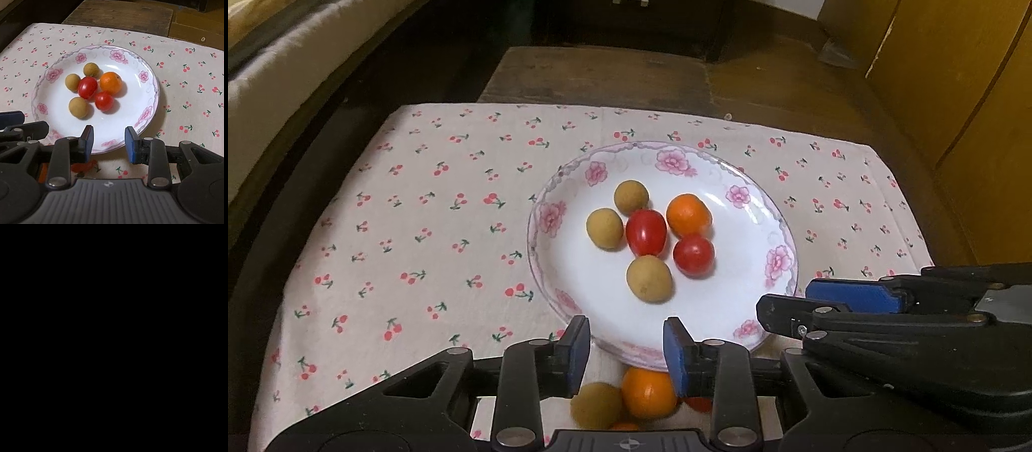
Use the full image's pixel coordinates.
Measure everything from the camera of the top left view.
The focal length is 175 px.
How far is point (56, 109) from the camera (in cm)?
26.6
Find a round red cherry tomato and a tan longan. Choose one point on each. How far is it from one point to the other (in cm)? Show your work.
Round red cherry tomato: at (104, 100), depth ≈ 24.3 cm
Tan longan: at (78, 107), depth ≈ 24.2 cm
Difference across the image ≈ 3.6 cm
Depth difference = 24.3 - 24.2 = 0.1 cm
Straight-line distance = √(difference across the image² + depth difference²) = √(3.6² + 0.1²) = 3.6 cm
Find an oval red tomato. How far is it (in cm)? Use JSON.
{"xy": [87, 88], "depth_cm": 26.1}
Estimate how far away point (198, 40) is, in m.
0.724
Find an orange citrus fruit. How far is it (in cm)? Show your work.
Pixel: (111, 82)
Edge pixels: (100, 78), (122, 88)
Size in the image = √((122 - 100)² + (88 - 78)²) = 24 px
Physical size ≈ 3.6 cm
Distance from the camera = focal length × physical size / size in the image = 175 × 3.6 / 24 = 26.2 cm
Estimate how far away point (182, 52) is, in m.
0.310
